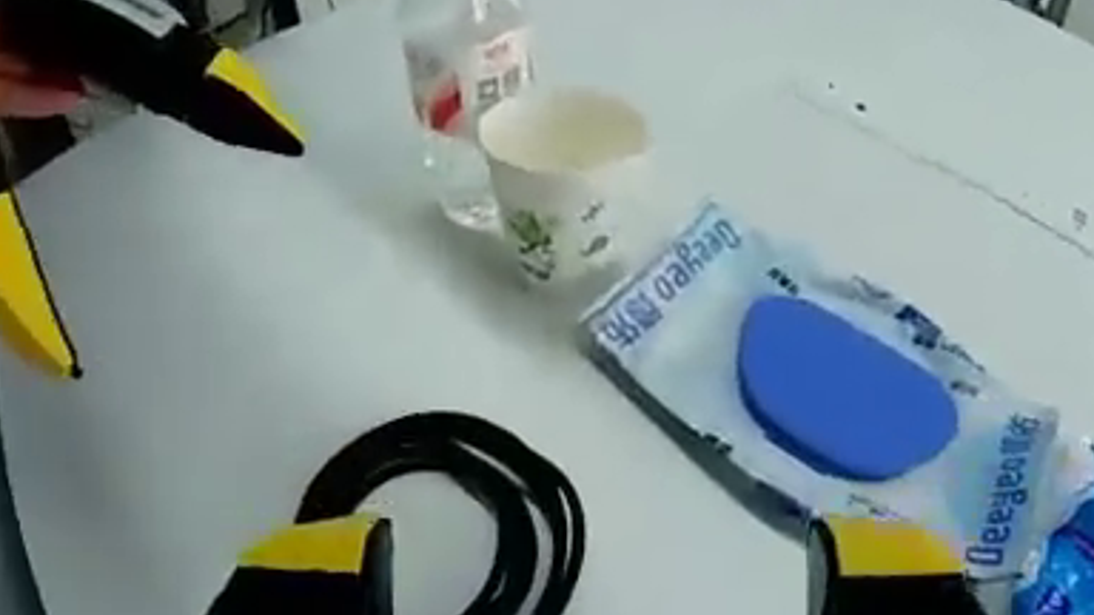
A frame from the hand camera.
The longest measurement of the cup is around 9 cm.
The cup is approximately 5 cm in width.
Measured from the camera, the bottle is 24 cm away.
The estimated depth of the cup from the camera is 26 cm.
